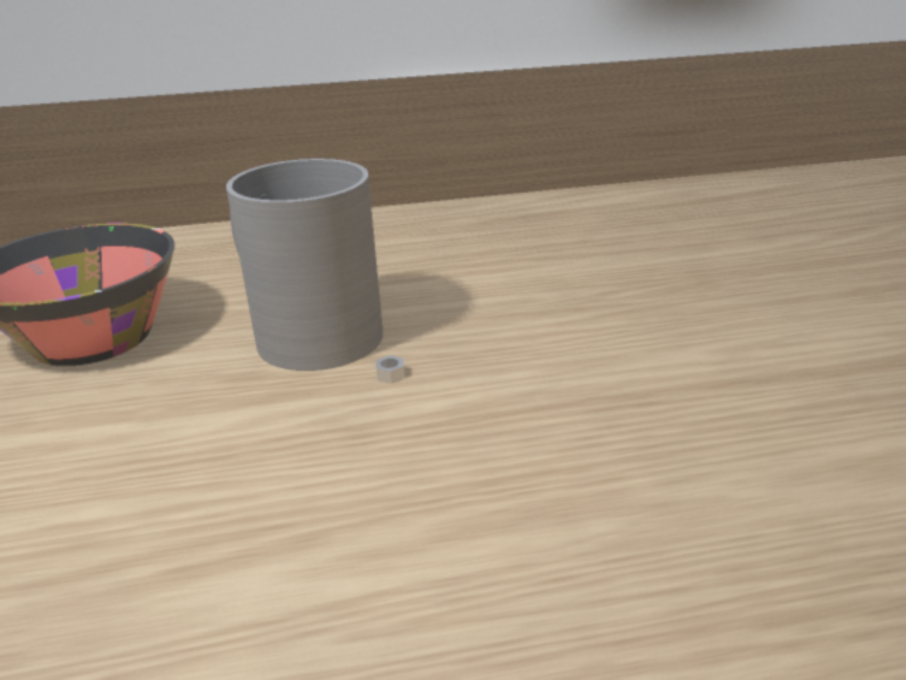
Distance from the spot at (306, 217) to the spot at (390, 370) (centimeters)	9.8
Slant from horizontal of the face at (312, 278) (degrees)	90
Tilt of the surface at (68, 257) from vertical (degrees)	25
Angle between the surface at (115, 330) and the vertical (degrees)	27
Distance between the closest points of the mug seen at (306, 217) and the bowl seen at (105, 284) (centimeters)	3.7
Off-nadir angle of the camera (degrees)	61
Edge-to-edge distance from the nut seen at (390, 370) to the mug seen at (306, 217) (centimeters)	2.0
